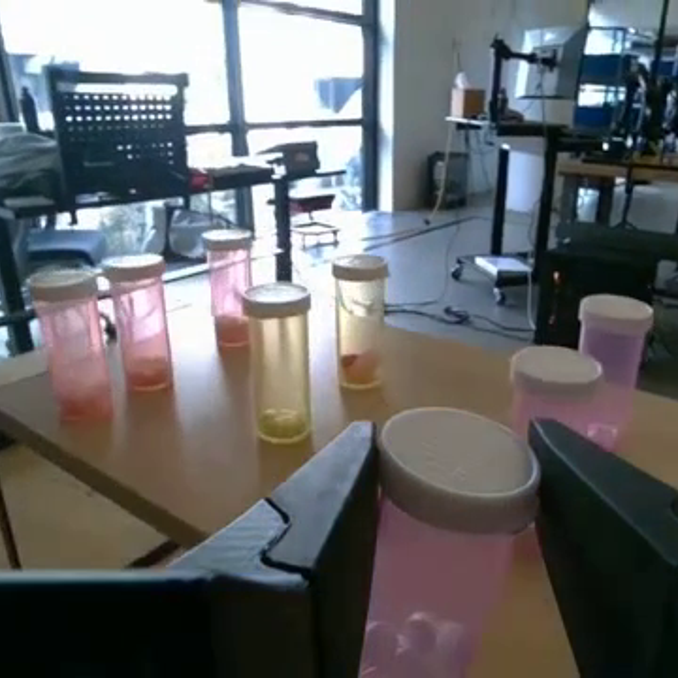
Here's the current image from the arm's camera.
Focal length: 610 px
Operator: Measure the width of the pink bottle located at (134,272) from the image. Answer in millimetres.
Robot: 21mm.
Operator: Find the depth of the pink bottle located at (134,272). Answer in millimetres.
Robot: 272mm.
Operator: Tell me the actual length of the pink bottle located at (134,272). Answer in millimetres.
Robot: 65mm.
